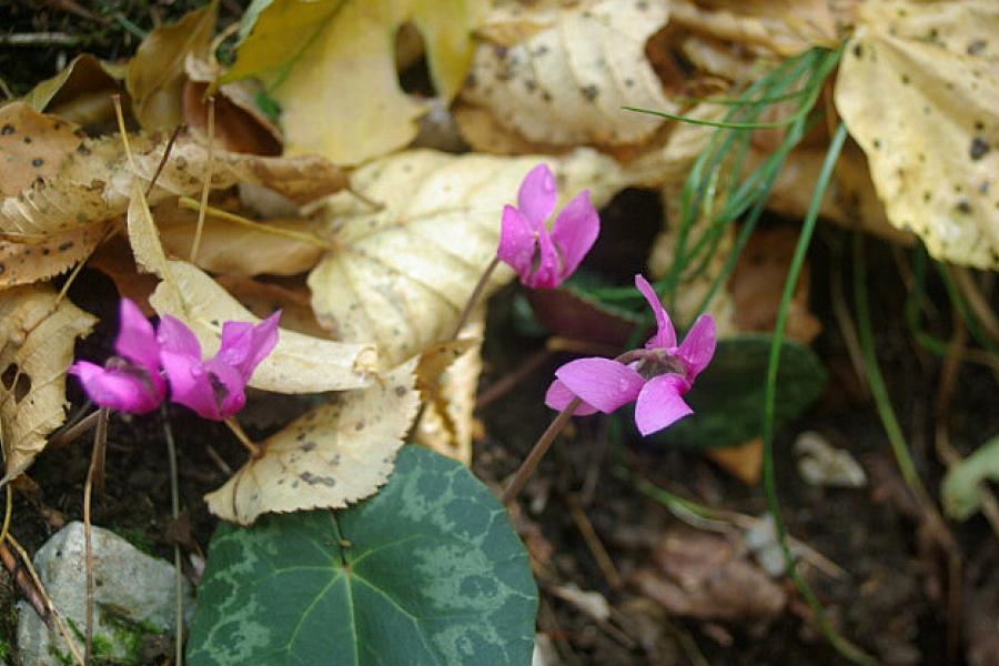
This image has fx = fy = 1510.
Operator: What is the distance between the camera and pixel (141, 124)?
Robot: Close to 29.6 cm.
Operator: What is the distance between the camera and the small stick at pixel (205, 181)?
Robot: Close to 28.2 cm.
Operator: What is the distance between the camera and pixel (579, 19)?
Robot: Close to 33.9 cm.
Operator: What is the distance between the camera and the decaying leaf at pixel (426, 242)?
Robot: Close to 31.1 cm.
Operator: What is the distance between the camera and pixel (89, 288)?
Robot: Close to 28.7 cm.
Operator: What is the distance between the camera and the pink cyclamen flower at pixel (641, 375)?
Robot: Close to 24.1 cm.
